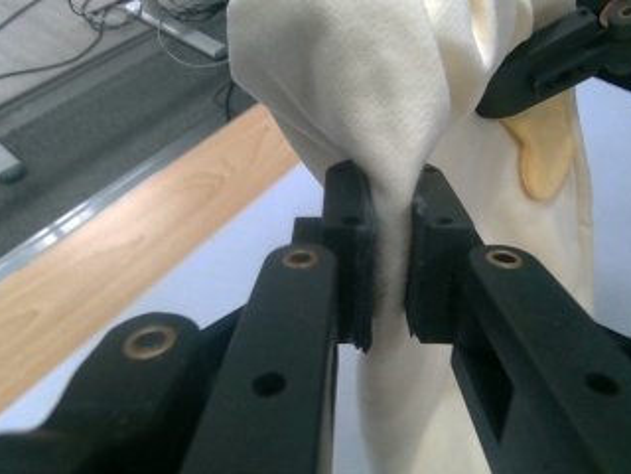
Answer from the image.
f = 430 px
The spot at pixel [73, 315] has a depth from the camera of 29.9 centimetres.
Relative to the camera, the spot at pixel [172, 95] is deeper than the spot at pixel [491, 267] by 126.2 centimetres.
Straight-line distance, the spot at pixel [440, 79] to the spot at pixel [491, 267]: 4.5 centimetres.
Between the spot at pixel [129, 20] and the spot at pixel [440, 79], the one closer to the camera is the spot at pixel [440, 79].
The segment joining the spot at pixel [4, 78] and the spot at pixel [105, 228] has a length of 137.8 centimetres.
distance from the spot at pixel [172, 95] to the spot at pixel [129, 20] is roughly 49.1 centimetres
Out of the spot at pixel [105, 228] and the spot at pixel [4, 78], closest to the camera is the spot at pixel [105, 228].
